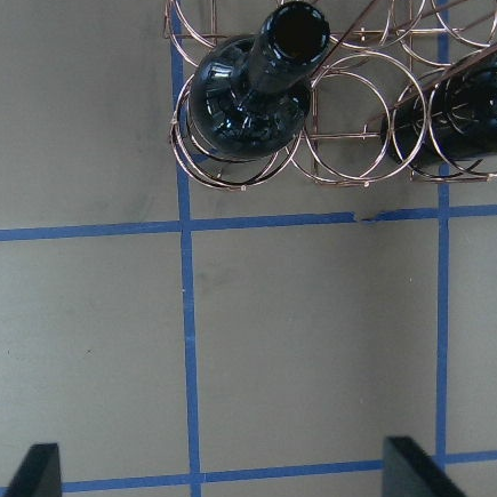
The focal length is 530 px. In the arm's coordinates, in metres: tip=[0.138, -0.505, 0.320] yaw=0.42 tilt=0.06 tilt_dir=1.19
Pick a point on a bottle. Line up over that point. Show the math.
Bottle: at (250, 91)
Going straight down, the gripper lands at: (178, 302)
Offset right in the picture ≈ 0.033 m
Offset up in the picture ≈ 0.138 m
Picture right, in the arm's axes = (cos(yaw), sin(yaw)) = (cos(0.42), sin(0.42)) = (0.913, 0.408)
Picture up, in the arm's axes = (-sin(yaw), cos(yaw)) = (-0.408, 0.913)
Move = offset right · picture right + offset up · picture up = 0.033 · (0.913, 0.408) + 0.138 · (-0.408, 0.913) = (-0.026, 0.139) m
Goal = tip + move = (0.138, -0.505) + (-0.026, 0.139) = (0.112, -0.366) m
Distance to move = √((-0.026)² + 0.139²) = 0.141 m
Lined up before moving (within 0.02 m)? 0.141 ≥ 0.02, so no
